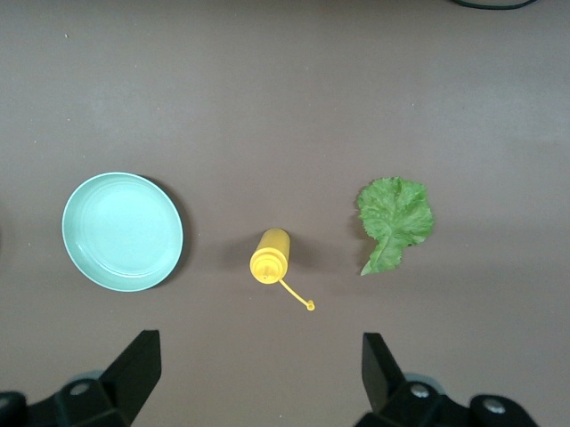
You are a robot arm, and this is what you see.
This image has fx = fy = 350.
Q1. From the camera's viewpoint, on which side of the yellow squeeze bottle at (270,258) is the leaf not located: left or right? Answer in JSON.
A1. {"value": "left"}

Q2. Scanning the image from right to left, is the leaf passed before the yellow squeeze bottle at (270,258)? Answer in JSON.
A2. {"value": "yes"}

Q3. Is the mint-green plate at (121,224) most distant from the left or right edge of the photo? Answer in JSON.
A3. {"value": "right"}

